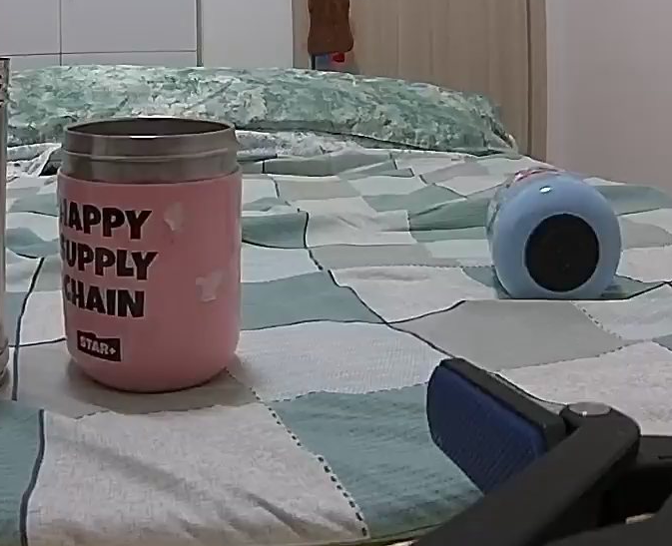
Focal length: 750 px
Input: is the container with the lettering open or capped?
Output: It's open, with no lid on its metal rim.
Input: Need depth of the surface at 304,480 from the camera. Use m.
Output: about 0.231 m
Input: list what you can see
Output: pink metal-rimmed container, blue cylinder on its side, checked bedding, green patterned pillow or bolster, part of the gripper
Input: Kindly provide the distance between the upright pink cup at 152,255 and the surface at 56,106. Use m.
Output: about 0.914 m
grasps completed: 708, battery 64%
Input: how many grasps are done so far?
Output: 708 grasps
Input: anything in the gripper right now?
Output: No, the gripper isn't holding anything.
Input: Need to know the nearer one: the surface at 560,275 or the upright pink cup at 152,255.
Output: the upright pink cup at 152,255
